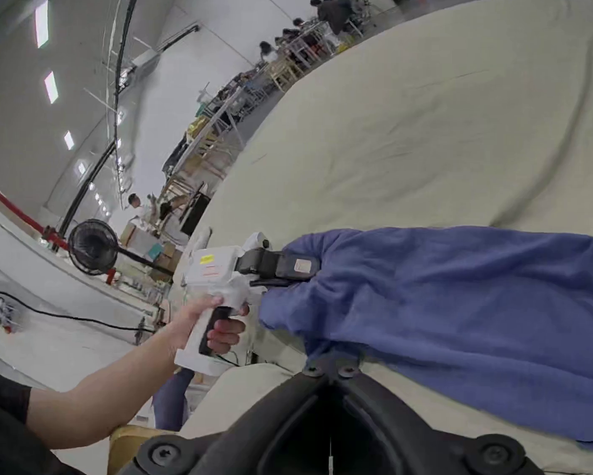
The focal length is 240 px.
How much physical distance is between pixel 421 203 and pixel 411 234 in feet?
0.220

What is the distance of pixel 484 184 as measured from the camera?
0.710ft

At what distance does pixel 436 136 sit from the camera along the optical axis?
0.309 m

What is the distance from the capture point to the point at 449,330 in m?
0.172

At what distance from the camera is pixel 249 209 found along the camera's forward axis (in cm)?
69.5

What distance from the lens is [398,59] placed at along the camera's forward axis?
1.860ft

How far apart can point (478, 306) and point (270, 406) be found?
19.7cm

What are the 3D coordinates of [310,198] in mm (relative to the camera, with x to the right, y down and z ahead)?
(28, -78, 474)

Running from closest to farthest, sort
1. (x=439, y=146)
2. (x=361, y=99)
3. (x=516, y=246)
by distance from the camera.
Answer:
1. (x=516, y=246)
2. (x=439, y=146)
3. (x=361, y=99)

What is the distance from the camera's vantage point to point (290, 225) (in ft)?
1.564

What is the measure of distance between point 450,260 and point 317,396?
0.631 feet

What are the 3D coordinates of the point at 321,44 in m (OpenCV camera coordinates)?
(0.382, -4.248, 4.161)

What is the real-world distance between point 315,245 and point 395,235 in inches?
4.07

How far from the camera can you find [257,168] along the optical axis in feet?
2.812

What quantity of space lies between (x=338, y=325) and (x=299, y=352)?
0.317 ft

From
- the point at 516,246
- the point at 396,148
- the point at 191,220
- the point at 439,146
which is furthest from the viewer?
the point at 191,220

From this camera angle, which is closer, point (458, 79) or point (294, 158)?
point (458, 79)

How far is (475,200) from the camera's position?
0.216m

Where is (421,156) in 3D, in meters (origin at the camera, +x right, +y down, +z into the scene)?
(0.184, -0.125, 0.313)

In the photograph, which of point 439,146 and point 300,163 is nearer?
point 439,146

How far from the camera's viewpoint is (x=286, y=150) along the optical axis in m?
0.740

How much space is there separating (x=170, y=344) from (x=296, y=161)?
20.57 inches

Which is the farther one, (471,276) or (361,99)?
(361,99)
